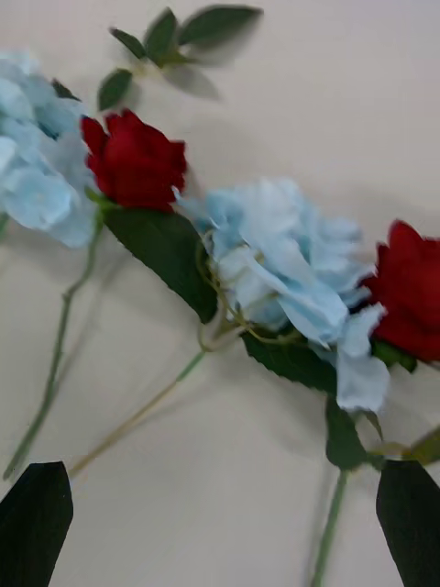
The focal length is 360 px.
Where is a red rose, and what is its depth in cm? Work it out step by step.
Pixel: (133, 163)
Opposite edges: (89, 154), (186, 165)
Size in pixels = √((186 − 89)² + (165 − 154)²) = 98 px
True size ≈ 6.9 cm
Distance = focal length × true size ÷ size in pixels = 360 × 6.9 ÷ 98 = 25.3 cm
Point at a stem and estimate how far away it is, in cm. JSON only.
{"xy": [329, 533], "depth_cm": 22.7}
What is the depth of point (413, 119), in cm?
25.5
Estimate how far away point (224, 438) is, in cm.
25.7
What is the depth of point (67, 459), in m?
0.292
